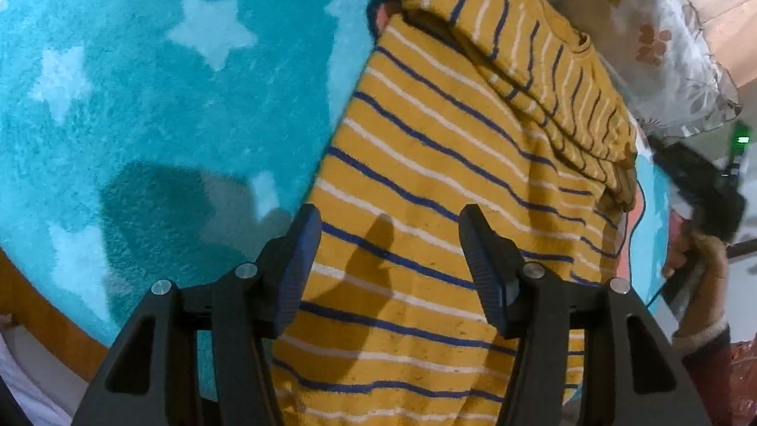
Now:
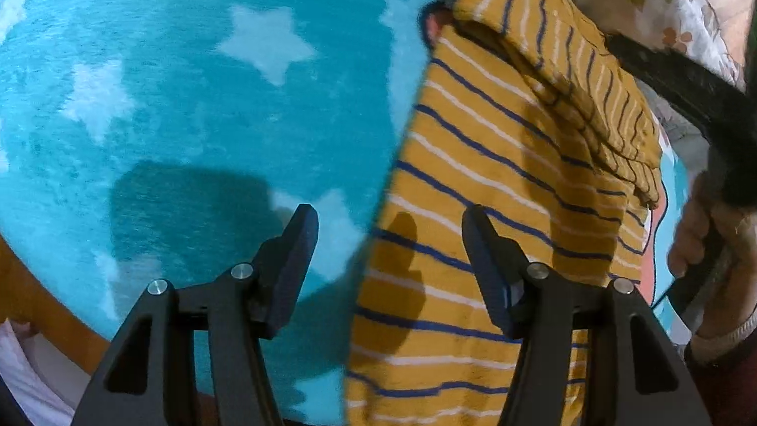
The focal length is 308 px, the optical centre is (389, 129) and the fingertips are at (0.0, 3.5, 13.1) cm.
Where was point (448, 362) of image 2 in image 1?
[383, 359]
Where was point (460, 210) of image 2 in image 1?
[396, 200]
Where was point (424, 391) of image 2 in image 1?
[356, 388]
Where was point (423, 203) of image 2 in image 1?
[353, 191]
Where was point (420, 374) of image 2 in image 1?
[351, 370]
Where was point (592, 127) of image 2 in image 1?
[556, 122]
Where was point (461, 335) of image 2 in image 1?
[396, 332]
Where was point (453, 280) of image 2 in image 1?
[385, 274]
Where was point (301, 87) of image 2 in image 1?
[239, 73]
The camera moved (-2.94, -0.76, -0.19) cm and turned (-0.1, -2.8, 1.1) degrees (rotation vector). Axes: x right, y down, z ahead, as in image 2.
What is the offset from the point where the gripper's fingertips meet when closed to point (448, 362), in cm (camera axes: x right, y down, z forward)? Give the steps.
Match in image 1: (383, 359)
Lens distortion: too large to triangulate
Depth by eye ~ 13.9 cm
Right of the camera ~ 3.4 cm
Down from the camera ~ 13.5 cm
Offset = (right, down, depth) - fingertips = (3.4, 13.5, 13.9) - (0.0, 3.5, 13.1) = (3.4, 10.0, 0.8) cm
Is that point where the fingertips would close? no
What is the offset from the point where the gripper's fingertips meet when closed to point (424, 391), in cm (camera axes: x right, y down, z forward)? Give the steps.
Match in image 1: (356, 388)
Lens distortion: too large to triangulate
Depth by eye ~ 12.5 cm
Right of the camera ~ 1.9 cm
Down from the camera ~ 14.6 cm
Offset = (right, down, depth) - fingertips = (1.9, 14.6, 12.5) - (0.0, 3.5, 13.1) = (1.9, 11.1, -0.6) cm
Is that point where the fingertips would close? no
